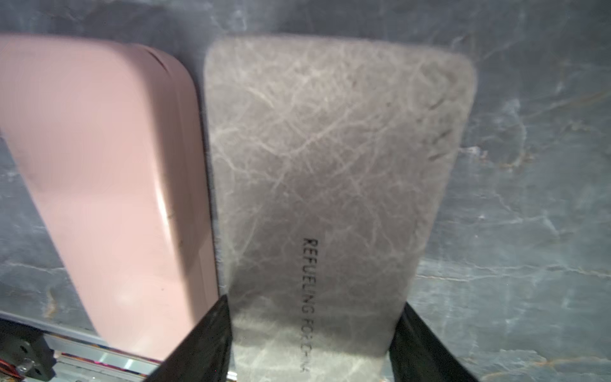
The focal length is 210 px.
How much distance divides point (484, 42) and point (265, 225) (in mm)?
102

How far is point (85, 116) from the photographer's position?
0.261 feet

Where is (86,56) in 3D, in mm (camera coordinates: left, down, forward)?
(75, -41, 73)

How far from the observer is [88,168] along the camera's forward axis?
0.286ft

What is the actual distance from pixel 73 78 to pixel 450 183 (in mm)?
156

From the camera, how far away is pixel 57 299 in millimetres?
176

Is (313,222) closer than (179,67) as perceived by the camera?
Yes

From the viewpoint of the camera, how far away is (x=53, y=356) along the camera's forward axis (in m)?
0.214

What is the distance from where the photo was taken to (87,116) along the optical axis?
79mm

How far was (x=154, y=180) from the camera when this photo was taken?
8.4 cm

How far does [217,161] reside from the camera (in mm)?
65

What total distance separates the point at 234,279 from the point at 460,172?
0.106 meters

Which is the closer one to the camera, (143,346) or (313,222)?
(313,222)

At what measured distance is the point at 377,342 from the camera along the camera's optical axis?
0.082m

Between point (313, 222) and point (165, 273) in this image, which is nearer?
point (313, 222)

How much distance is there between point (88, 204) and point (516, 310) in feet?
0.732

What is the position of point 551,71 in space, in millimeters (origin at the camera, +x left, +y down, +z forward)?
(-93, -40, 80)

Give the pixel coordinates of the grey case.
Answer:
(330,149)
